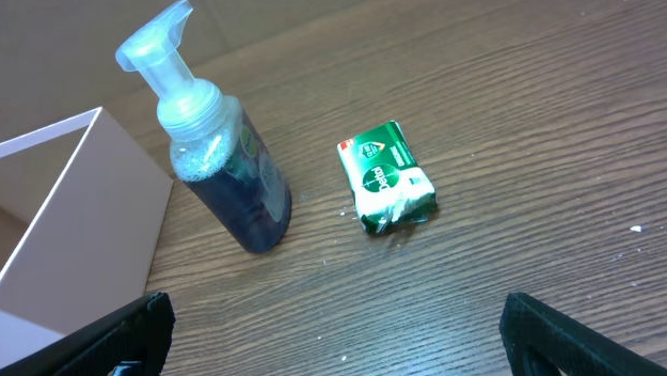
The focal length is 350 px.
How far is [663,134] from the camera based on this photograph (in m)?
0.24

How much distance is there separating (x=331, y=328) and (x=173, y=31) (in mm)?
200

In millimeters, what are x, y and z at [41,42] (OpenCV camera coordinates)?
(-434, -216, 506)

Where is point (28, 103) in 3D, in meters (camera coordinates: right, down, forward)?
(-0.513, -0.143, 0.574)

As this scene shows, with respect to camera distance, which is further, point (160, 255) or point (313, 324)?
point (160, 255)

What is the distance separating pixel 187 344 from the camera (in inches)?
9.65

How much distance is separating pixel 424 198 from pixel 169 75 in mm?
175

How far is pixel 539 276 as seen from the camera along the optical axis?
0.21 m

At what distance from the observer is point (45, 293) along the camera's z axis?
0.660 feet

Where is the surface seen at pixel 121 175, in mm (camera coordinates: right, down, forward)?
(-178, -10, 287)

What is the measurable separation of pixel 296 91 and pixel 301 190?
0.544ft

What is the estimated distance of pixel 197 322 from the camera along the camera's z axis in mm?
255

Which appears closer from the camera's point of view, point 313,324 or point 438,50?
point 313,324

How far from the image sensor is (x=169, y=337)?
96 mm

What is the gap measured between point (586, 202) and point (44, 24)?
2.240 ft

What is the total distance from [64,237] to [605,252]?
0.33 m

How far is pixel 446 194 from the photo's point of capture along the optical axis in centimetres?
26.3

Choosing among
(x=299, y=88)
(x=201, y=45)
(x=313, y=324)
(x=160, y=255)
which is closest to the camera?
(x=313, y=324)

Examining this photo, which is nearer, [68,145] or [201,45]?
[68,145]

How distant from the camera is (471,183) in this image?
0.863 feet

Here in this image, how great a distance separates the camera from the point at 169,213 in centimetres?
34.3

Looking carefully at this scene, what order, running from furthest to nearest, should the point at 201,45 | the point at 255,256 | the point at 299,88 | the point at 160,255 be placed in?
1. the point at 201,45
2. the point at 299,88
3. the point at 160,255
4. the point at 255,256

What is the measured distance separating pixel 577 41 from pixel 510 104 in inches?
4.27
